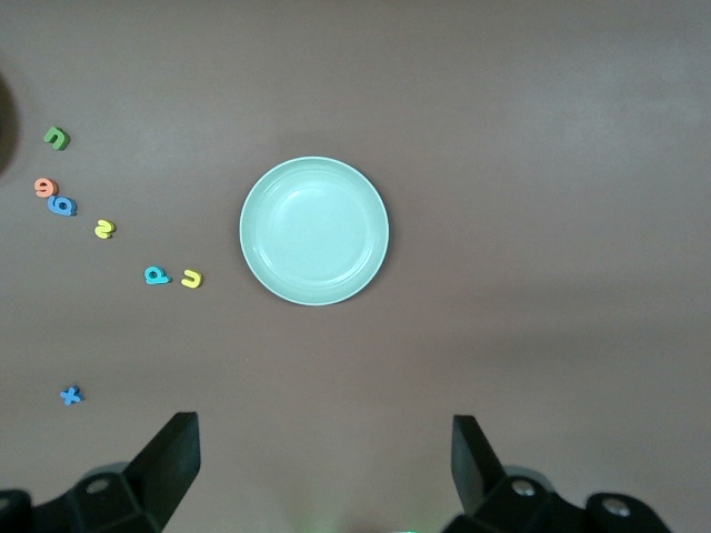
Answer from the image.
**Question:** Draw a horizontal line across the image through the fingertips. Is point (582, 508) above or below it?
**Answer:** below

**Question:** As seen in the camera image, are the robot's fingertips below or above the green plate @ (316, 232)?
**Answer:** below

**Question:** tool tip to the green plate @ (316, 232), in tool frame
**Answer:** left 4.3 cm, up 5.9 cm and forward 43.6 cm

